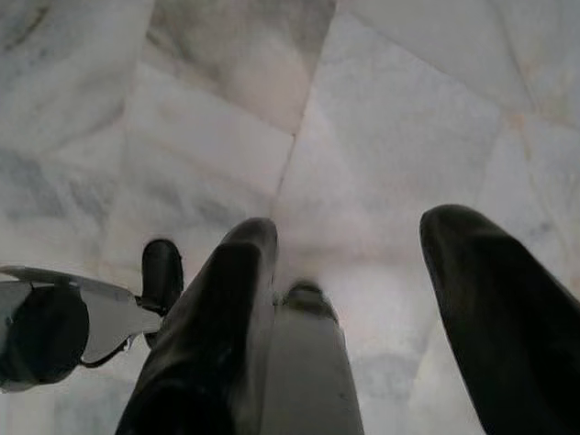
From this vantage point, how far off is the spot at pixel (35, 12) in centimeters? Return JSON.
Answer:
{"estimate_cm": 65.9}
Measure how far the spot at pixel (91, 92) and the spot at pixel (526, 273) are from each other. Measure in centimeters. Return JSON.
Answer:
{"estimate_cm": 74.2}
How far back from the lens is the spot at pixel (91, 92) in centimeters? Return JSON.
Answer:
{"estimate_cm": 64.9}
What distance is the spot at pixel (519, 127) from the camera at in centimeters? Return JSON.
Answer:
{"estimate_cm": 60.4}
